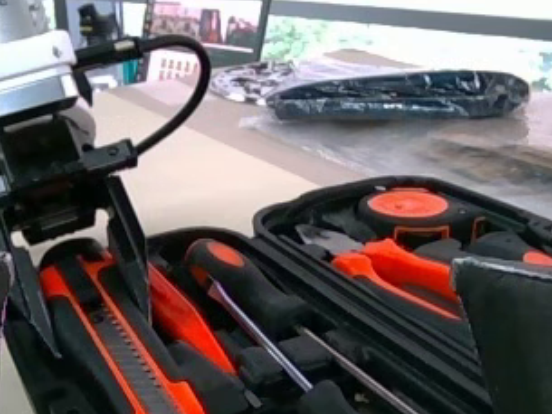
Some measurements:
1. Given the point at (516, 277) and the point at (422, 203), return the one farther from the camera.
the point at (422, 203)
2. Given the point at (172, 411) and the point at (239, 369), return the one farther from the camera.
the point at (239, 369)
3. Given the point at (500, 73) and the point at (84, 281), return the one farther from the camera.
the point at (500, 73)
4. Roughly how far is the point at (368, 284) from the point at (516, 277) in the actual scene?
roughly 265 millimeters
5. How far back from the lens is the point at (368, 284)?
roughly 351 millimeters
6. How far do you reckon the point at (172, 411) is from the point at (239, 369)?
roughly 46 millimeters
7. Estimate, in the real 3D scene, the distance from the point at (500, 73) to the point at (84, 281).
roughly 469 millimeters
